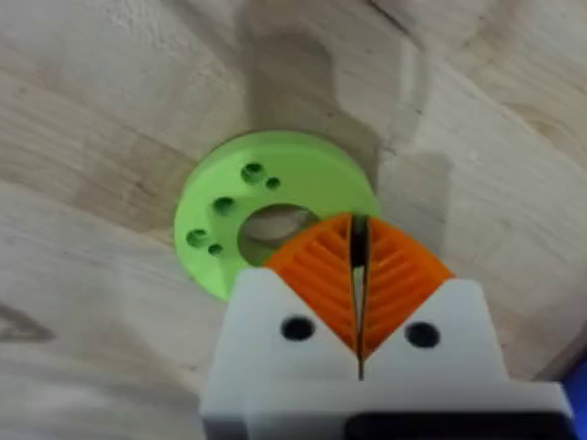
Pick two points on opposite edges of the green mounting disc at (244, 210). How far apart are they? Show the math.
Actual size ~ 8.9 cm
Endpoints: (176, 249), (344, 154)
Apparent size = sqrt((344 - 176)**2 + (249 - 154)**2) = 193 px
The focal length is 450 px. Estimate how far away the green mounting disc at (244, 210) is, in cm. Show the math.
Depth = focal length * actual size / apparent size = 450 * 8.9 / 193 = 20.8 cm
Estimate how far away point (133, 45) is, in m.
0.160
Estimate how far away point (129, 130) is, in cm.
17.5
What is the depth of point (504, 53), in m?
0.187
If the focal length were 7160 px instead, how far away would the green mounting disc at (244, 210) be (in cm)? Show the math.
Depth = focal length * actual size / apparent size = 7160 * 8.9 / 193 = 330.2 cm
